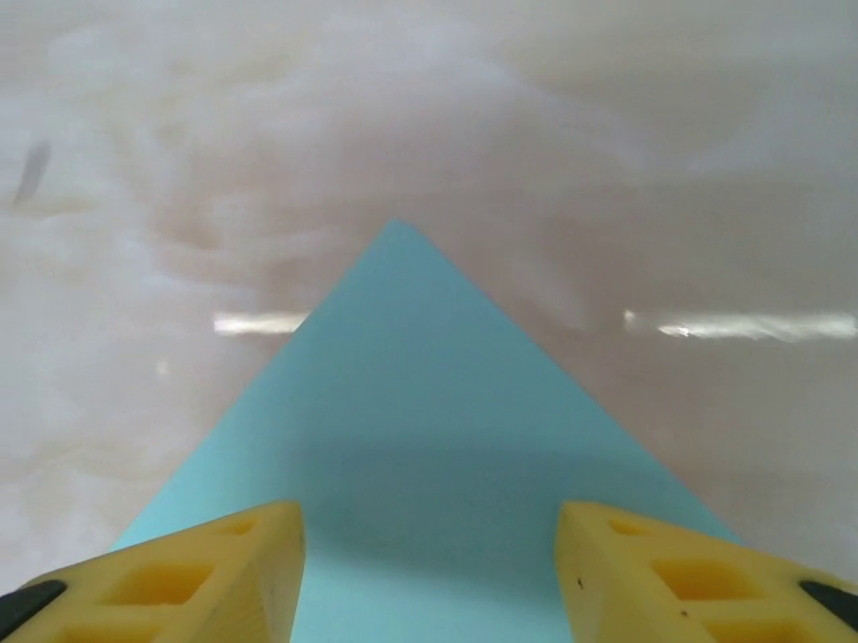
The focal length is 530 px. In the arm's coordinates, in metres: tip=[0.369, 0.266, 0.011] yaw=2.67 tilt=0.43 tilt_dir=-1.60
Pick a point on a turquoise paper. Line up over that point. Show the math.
Turquoise paper: at (431, 441)
Going straight down, the gripper lands at: (437, 515)
Offset right in the image ≈ -0.001 m
Offset up in the image ≈ 0.014 m
Image right, in the arm's axes = (cos(yaw), sin(yaw)) = (cos(2.67), sin(2.67)) = (-0.891, 0.454)
Image up, in the arm's axes = (-sin(yaw), cos(yaw)) = (-0.454, -0.891)
Move = offset right × image right + offset up × image up = -0.001 × (-0.891, 0.454) + 0.014 × (-0.454, -0.891) = (-0.005, -0.013) m
Target = tip + move = (0.369, 0.266) + (-0.005, -0.013) = (0.364, 0.253) m
Length of the move = √((-0.005)² + (-0.013)²) = 0.014 m
Lined up already (within 0.02 m)? 0.014 < 0.02, so yes
